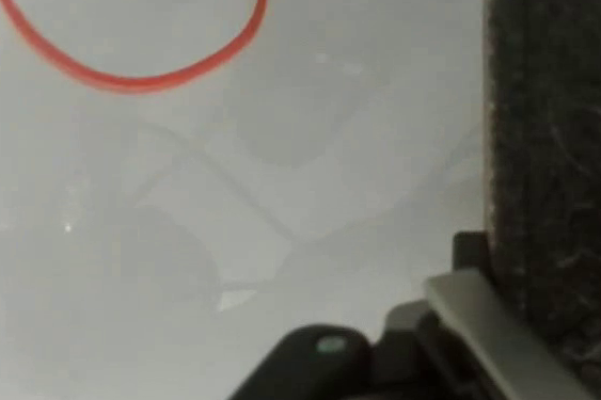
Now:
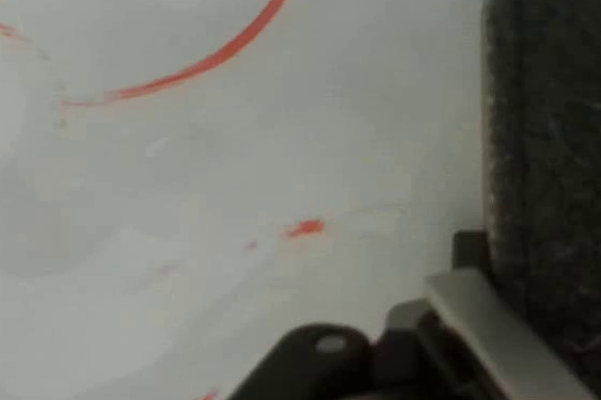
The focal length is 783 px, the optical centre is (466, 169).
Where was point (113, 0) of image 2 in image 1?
out of view
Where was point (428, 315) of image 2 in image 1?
on the gripper
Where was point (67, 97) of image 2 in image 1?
out of view
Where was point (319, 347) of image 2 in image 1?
on the gripper
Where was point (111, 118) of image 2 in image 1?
out of view
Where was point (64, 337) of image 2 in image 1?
out of view
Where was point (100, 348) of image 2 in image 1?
out of view
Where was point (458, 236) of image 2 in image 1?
on the gripper
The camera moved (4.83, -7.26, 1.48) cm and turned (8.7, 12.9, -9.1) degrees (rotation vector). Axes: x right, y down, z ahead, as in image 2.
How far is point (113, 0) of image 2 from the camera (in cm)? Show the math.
In image 1: out of view, so can't triangulate
Estimated depth ≈ 18.0 cm
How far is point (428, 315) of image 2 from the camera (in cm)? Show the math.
In image 1: it moves with the camera, so can't triangulate
Estimated depth ≈ 12.8 cm
